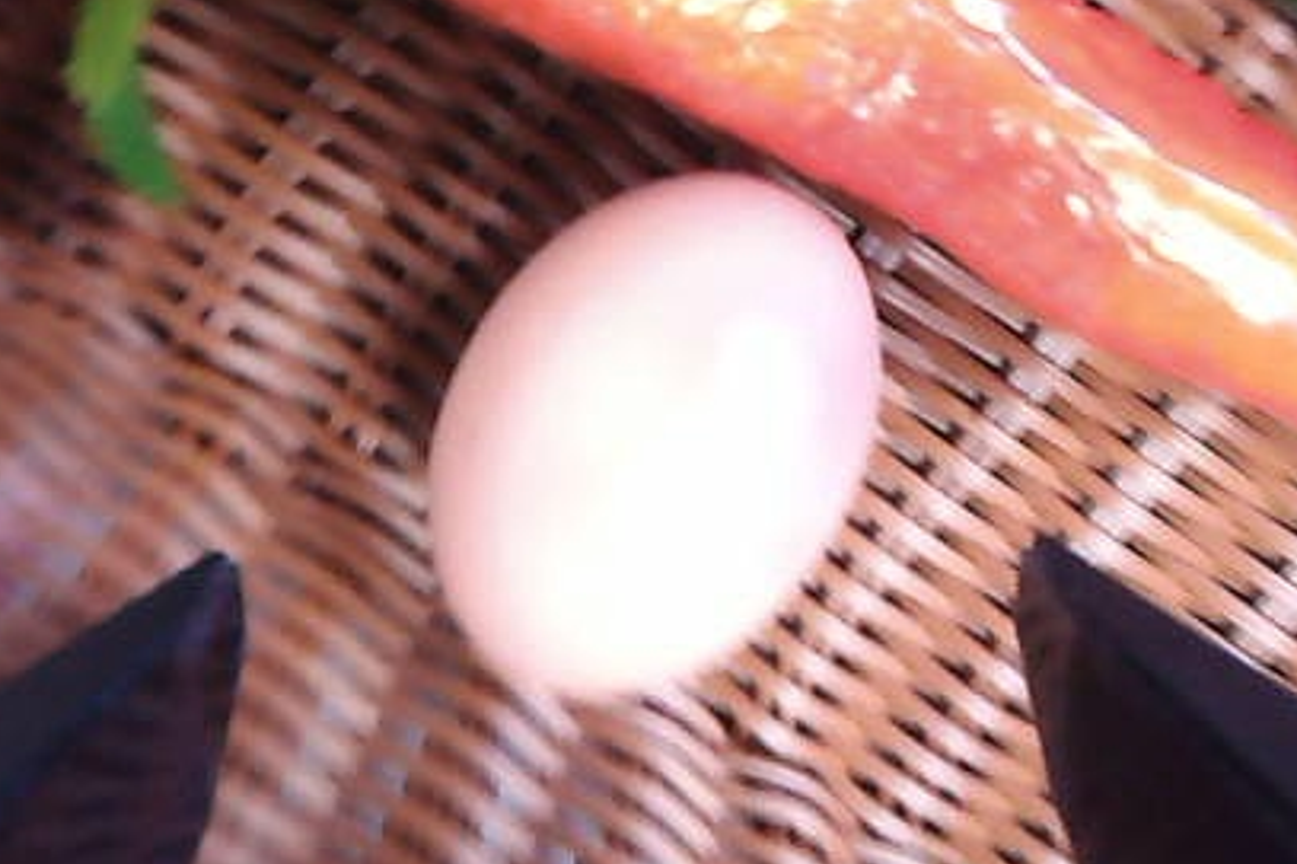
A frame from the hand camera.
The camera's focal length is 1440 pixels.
Operator: With respect to the picture, does the carrot head down or up to reach the egg?
Robot: down
Operator: Is the egg narrow enough to go between the gripper's fingers at their full opening of 0.076 m?
Robot: yes
Operator: Compared to the carrot, is the egg more to the left or to the right in this photo?
Robot: left
